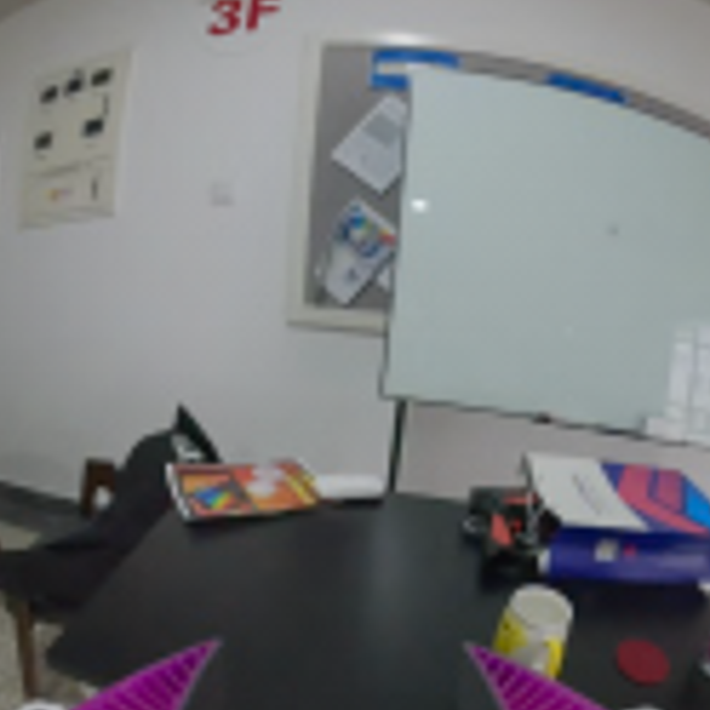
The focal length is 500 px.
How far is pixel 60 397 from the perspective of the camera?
1.933 meters

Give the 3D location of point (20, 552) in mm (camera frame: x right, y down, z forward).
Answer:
(-756, 399, 871)

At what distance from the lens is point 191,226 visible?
5.567ft

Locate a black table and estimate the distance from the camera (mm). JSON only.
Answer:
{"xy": [323, 586], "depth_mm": 664}

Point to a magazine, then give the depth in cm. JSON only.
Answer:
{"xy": [249, 495], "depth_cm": 90.3}

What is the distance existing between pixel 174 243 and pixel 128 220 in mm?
226

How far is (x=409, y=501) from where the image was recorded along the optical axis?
944mm

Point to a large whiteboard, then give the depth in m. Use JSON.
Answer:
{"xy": [592, 254], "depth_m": 1.145}

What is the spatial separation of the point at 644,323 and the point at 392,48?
1.172m

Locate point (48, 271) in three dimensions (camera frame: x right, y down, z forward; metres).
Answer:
(-1.268, -0.417, 1.811)

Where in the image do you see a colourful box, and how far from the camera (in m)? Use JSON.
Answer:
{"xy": [632, 512], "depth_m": 0.766}

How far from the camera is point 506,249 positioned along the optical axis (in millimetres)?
1176

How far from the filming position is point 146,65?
5.168 ft

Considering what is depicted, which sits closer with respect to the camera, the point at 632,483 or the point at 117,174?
the point at 632,483

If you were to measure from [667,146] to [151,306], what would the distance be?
1793 millimetres

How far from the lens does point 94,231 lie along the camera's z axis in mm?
1747

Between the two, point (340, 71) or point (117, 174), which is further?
point (117, 174)

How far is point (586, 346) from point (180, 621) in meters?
1.083

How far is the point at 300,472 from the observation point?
1.021 m

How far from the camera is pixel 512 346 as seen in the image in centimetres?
119.7

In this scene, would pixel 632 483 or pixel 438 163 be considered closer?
pixel 632 483
